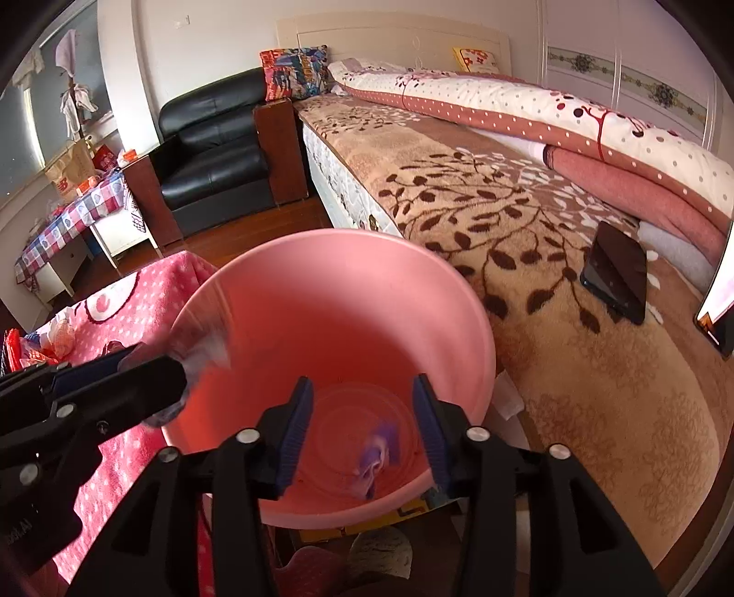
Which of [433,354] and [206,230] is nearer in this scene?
[433,354]

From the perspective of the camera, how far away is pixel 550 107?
10.51 inches

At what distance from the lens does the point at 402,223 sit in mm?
329

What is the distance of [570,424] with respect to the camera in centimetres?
14.2

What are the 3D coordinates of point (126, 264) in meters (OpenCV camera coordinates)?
(-1.462, -0.292, 1.256)

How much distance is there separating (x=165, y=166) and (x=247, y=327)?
57.07 inches

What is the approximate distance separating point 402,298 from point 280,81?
5.443 feet

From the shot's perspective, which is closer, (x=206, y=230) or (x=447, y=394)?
(x=447, y=394)

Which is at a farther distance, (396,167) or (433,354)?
(396,167)

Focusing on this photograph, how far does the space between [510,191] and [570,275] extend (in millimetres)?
152

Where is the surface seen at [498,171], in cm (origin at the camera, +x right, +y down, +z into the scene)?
(18.5, -19.3, 32.5)

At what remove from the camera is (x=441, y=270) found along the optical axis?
201mm

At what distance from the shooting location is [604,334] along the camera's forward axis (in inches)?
6.17

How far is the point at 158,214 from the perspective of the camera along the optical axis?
3.645ft

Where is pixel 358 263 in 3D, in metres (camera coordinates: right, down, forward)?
(-0.006, -0.043, 0.250)

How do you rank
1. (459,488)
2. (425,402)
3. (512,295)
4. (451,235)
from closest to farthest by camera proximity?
1. (459,488)
2. (425,402)
3. (512,295)
4. (451,235)

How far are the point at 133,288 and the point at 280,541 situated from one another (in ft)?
1.192

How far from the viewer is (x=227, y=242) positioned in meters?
1.210

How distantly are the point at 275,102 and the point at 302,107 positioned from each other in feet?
0.462

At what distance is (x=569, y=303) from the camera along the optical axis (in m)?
0.181

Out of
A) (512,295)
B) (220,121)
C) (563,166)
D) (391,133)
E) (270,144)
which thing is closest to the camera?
(512,295)

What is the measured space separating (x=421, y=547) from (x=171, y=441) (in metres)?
0.555

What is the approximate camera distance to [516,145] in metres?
0.393
